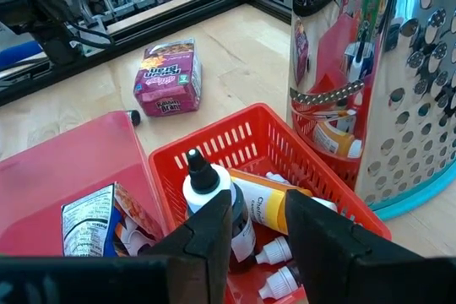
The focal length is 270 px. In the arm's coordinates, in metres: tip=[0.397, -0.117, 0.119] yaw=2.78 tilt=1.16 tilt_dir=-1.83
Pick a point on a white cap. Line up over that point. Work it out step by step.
White cap: pixel (275, 253)
Spot straight below the gripper: (278, 285)
Error right in the picture ≈ 0.000 m
Error up in the picture ≈ 0.022 m
Picture right, in the arm's axes = (cos(yaw), sin(yaw)) = (cos(2.78), sin(2.78)) = (-0.935, 0.354)
Picture up, in the arm's axes = (-sin(yaw), cos(yaw)) = (-0.354, -0.935)
Move = error right × picture right + error up × picture up = 0.000 × (-0.935, 0.354) + 0.022 × (-0.354, -0.935) = (-0.008, -0.021) m
New position = tip + move = (0.397, -0.117) + (-0.008, -0.021) = (0.389, -0.138) m
Distance to move = √((-0.008)² + (-0.021)²) = 0.022 m
Already lined up (within 0.02 m)? 0.022 ≥ 0.02, so no
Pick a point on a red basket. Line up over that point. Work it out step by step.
Red basket: pixel (249, 142)
Spot straight below the gripper: (278, 285)
Error right in the picture ≈ -0.010 m
Error up in the picture ≈ 0.123 m
Picture right, in the arm's axes = (cos(yaw), sin(yaw)) = (cos(2.78), sin(2.78)) = (-0.935, 0.354)
Picture up, in the arm's axes = (-sin(yaw), cos(yaw)) = (-0.354, -0.935)
Move = error right × picture right + error up × picture up = -0.010 × (-0.935, 0.354) + 0.123 × (-0.354, -0.935) = (-0.034, -0.119) m
New position = tip + move = (0.397, -0.117) + (-0.034, -0.119) = (0.363, -0.236) m
Distance to move = √((-0.034)² + (-0.119)²) = 0.124 m
Already lined up (within 0.02 m)? 0.124 ≥ 0.02, so no
